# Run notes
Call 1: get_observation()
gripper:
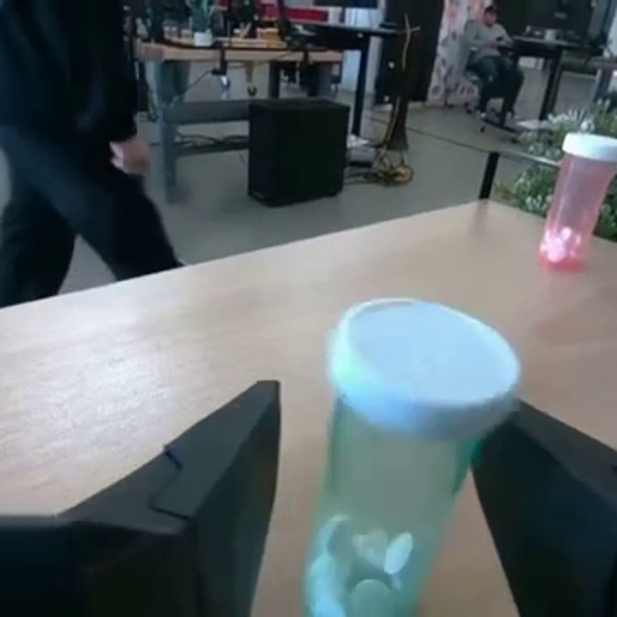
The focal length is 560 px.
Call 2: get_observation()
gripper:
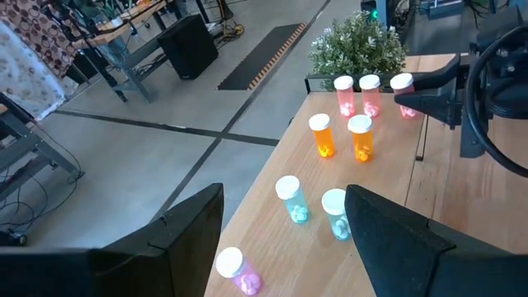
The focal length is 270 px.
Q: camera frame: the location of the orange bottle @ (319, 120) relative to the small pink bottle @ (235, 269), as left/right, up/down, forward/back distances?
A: Right 97 millimetres / up 145 millimetres / forward 105 millimetres.
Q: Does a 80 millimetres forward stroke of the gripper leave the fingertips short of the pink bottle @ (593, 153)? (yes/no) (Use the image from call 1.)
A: Yes.
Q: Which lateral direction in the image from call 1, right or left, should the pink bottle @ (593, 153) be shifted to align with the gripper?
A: Left.
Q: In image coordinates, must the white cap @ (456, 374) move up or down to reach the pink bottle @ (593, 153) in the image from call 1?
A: Up.
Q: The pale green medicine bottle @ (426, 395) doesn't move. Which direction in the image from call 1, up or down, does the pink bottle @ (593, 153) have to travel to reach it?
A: Down.
